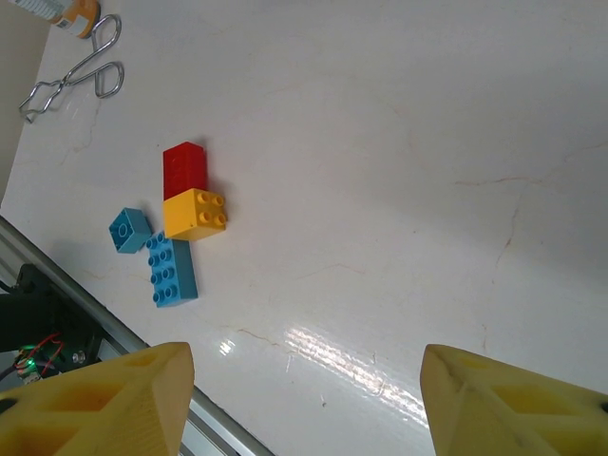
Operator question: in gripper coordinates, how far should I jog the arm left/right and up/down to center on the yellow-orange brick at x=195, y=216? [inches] 3.4 left and 1.9 down
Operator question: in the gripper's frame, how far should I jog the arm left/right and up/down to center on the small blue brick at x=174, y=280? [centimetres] 11.0 left and 10.8 down
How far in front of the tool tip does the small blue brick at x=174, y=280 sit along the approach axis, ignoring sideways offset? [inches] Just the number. 7.5
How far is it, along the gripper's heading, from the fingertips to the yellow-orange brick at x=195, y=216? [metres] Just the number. 0.192
